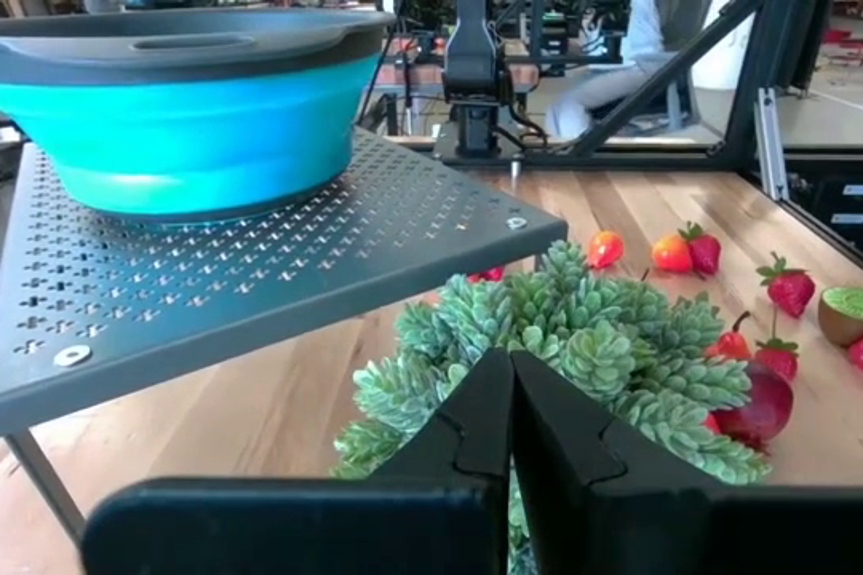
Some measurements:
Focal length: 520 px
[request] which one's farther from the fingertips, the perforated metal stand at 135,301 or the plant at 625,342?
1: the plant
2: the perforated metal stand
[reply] 2
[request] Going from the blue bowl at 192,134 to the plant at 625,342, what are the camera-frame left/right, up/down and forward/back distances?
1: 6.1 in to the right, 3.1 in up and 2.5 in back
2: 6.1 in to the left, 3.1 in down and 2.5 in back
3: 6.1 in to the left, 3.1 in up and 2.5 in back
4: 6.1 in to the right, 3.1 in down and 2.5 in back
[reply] 4
